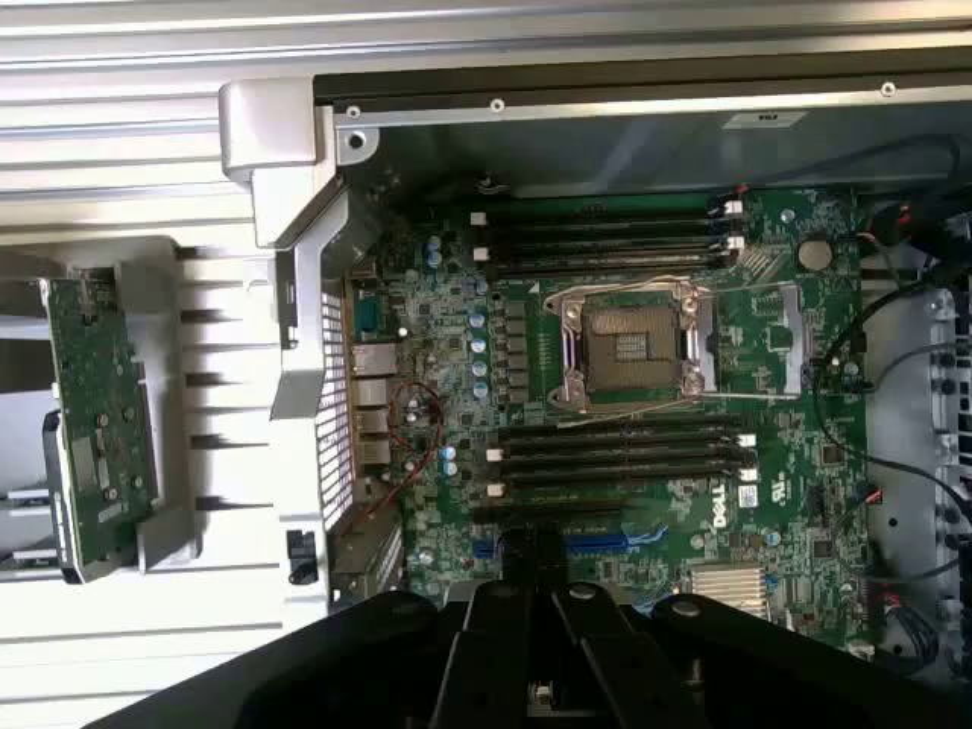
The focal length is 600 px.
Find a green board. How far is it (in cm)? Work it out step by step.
Pixel: (107, 485)
Endpoints: (88, 279), (107, 569)
Apparent span = √((107 − 88)² + (569 − 279)²) = 291 px
Actual span ≈ 15.5 cm
Distance = focal length × actual span / apparent span = 600 × 15.5 / 291 = 32.0 cm
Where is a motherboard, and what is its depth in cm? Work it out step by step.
Pixel: (593, 365)
Endpoints: (603, 198), (613, 583)
Apparent span = √((613 − 603)² + (583 − 198)²) = 385 px
Actual span ≈ 23.4 cm
Distance = focal length × actual span / apparent span = 600 × 23.4 / 385 = 36.5 cm
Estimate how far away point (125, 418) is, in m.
0.33
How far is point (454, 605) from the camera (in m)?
0.11
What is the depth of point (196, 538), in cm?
37.7
